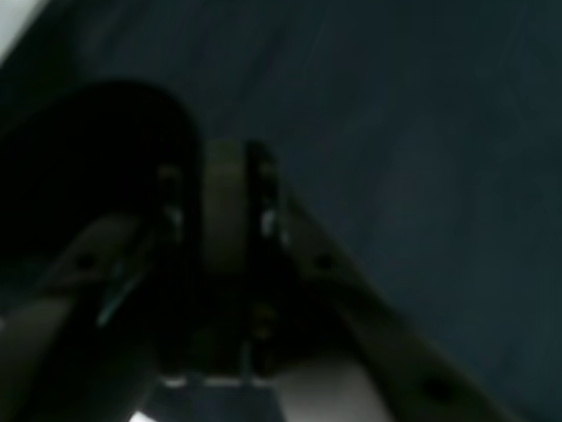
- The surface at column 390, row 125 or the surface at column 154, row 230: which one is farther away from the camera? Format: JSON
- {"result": "surface at column 390, row 125"}
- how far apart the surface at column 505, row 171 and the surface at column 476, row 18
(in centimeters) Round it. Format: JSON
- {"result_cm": 7}
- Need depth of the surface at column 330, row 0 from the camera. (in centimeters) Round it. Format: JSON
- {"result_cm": 21}
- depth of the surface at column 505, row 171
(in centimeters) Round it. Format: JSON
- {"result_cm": 25}
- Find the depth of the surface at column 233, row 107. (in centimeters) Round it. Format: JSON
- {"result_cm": 19}
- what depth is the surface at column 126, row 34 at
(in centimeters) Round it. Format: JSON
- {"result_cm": 16}
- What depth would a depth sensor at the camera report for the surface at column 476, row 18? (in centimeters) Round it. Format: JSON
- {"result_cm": 26}
